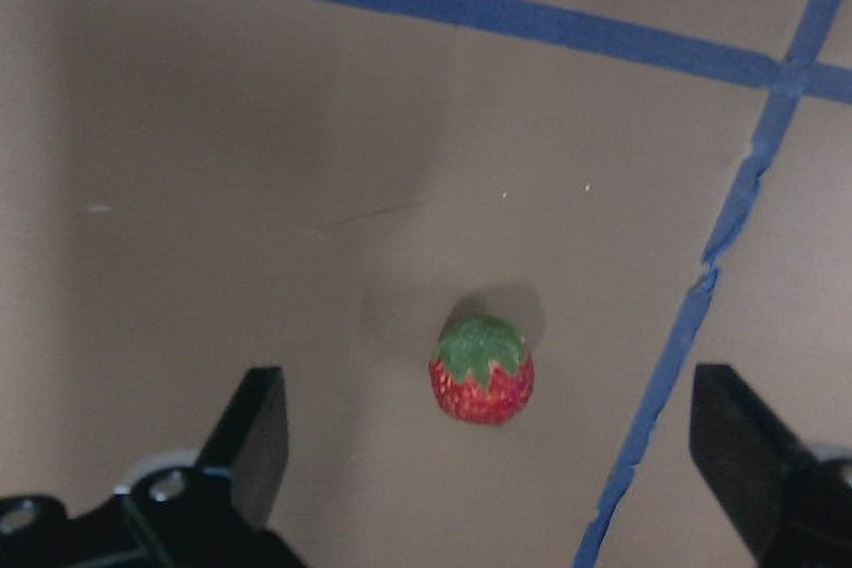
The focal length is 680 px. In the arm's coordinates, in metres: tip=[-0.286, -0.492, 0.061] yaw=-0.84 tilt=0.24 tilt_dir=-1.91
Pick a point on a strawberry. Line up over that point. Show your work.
Strawberry: pixel (481, 371)
Spot straight below the gripper: (456, 268)
Error right in the picture: about 0.005 m
Error up in the picture: about -0.020 m
Picture right, in the arm's axes = (cos(yaw), sin(yaw)) = (cos(-0.84), sin(-0.84)) = (0.667, -0.745)
Picture up, in the arm's axes = (-sin(yaw), cos(yaw)) = (0.745, 0.667)
Move = error right * picture right + error up * picture up = 0.005 * (0.667, -0.745) + (-0.020) * (0.745, 0.667) = (-0.012, -0.017) m
New position = tip + move = (-0.286, -0.492) + (-0.012, -0.017) = (-0.298, -0.509) m
Distance to move = sqrt((-0.012)^2 + (-0.017)^2) = 0.021 m
Lined up already (within 0.02 m)? 0.021 >= 0.02, so no
